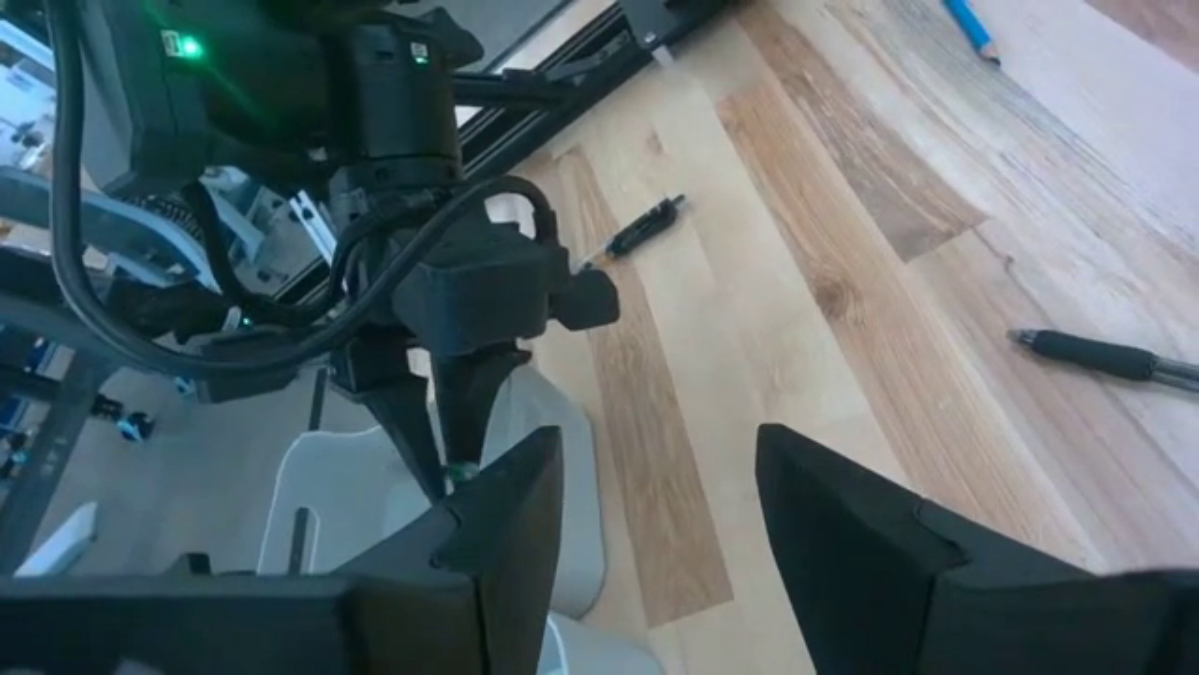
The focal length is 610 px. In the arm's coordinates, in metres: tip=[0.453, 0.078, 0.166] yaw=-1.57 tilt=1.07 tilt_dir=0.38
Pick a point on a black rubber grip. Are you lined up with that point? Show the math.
Black rubber grip: pixel (1126, 362)
Going straight down, the gripper lands at: (889, 608)
Gap right in the image ≈ 0.101 m
Gap up in the image ≈ 0.070 m
Image right, in the arm's axes = (cos(yaw), sin(yaw)) = (cos(-1.57), sin(-1.57)) = (0.001, -1.000)
Image up, in the arm's axes = (-sin(yaw), cos(yaw)) = (1.000, 0.001)
Move = gap right × image right + gap up × image up = 0.101 × (0.001, -1.000) + 0.070 × (1.000, 0.001) = (0.070, -0.101) m
New position = tip + move = (0.453, 0.078) + (0.070, -0.101) = (0.523, -0.023) m
Distance to move = √(0.070² + (-0.101)²) = 0.123 m
Lined up (within 0.02 m)? 0.123 ≥ 0.02, so no
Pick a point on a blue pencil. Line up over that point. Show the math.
Blue pencil: pixel (988, 55)
Going straight down, the gripper lands at: (889, 608)
Gap right in the image ≈ 0.114 m
Gap up in the image ≈ 0.252 m
Image right, in the arm's axes = (cos(yaw), sin(yaw)) = (cos(-1.57), sin(-1.57)) = (0.001, -1.000)
Image up, in the arm's axes = (-sin(yaw), cos(yaw)) = (1.000, 0.001)
Move = gap right × image right + gap up × image up = 0.114 × (0.001, -1.000) + 0.252 × (1.000, 0.001) = (0.252, -0.114) m
New position = tip + move = (0.453, 0.078) + (0.252, -0.114) = (0.705, -0.036) m
Distance to move = √(0.252² + (-0.114)²) = 0.277 m
Lined up already (within 0.02 m)? 0.277 ≥ 0.02, so no
